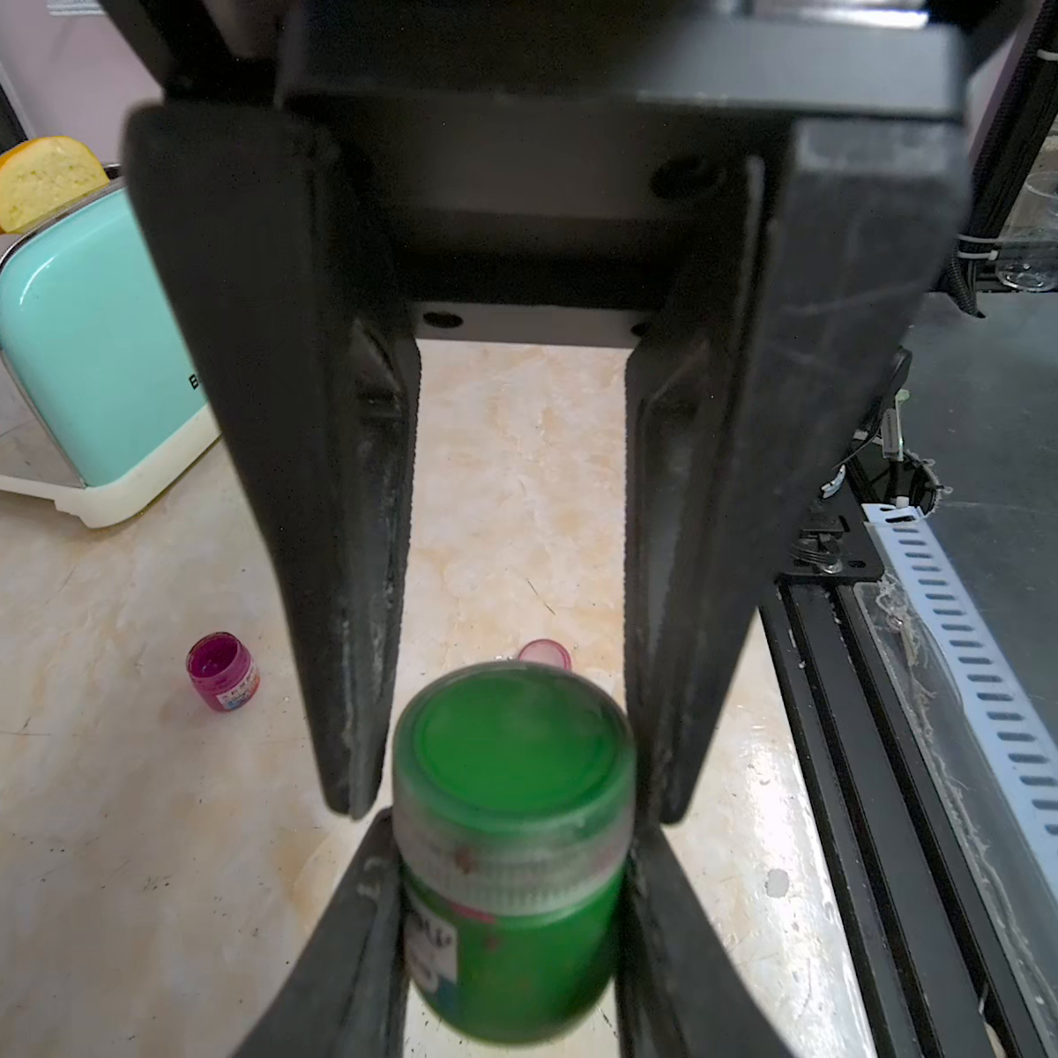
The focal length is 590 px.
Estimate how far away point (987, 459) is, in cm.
47.0
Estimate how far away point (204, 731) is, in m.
0.346
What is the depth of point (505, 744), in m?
0.078
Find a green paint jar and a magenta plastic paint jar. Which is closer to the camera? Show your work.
Green paint jar: at (516, 755), depth ≈ 7.6 cm
Magenta plastic paint jar: at (222, 670), depth ≈ 35.4 cm
Comparison: 7.6 < 35.4
Closer to the camera: green paint jar
